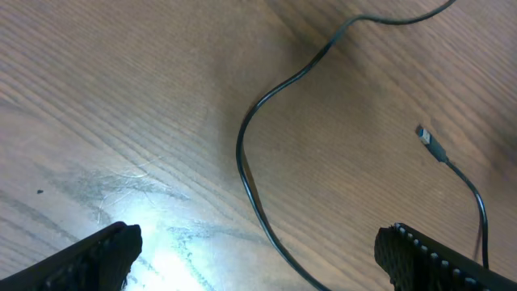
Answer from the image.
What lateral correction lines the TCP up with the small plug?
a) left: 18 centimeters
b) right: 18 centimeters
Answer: b)
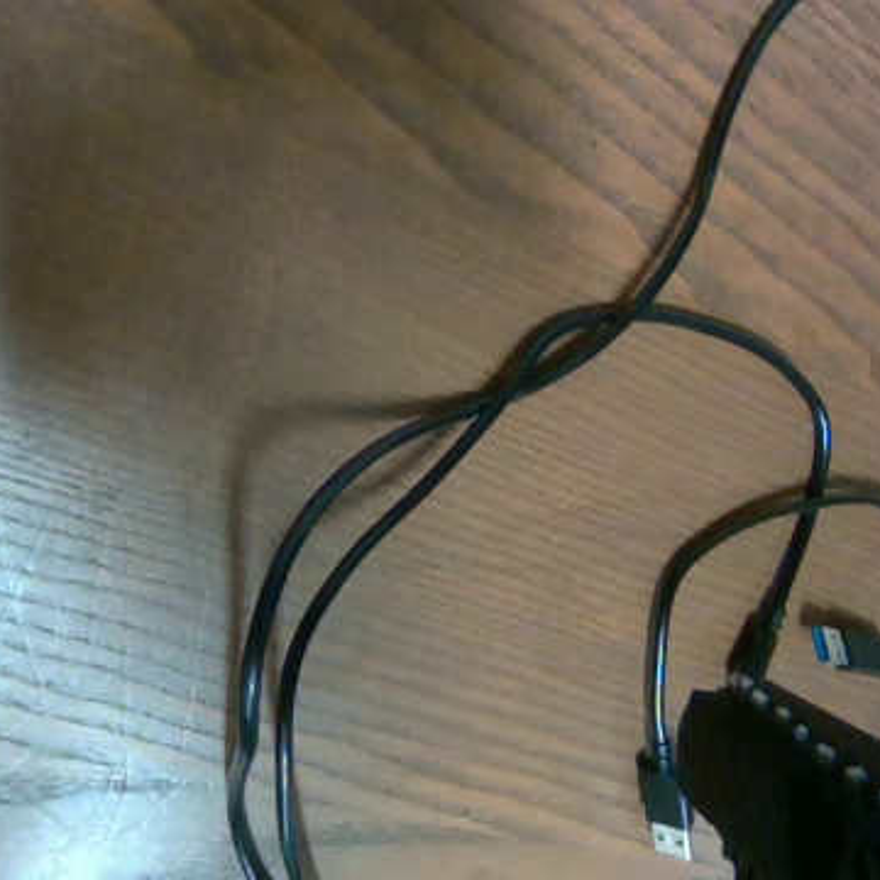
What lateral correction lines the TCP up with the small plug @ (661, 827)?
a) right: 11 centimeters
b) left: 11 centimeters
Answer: a)
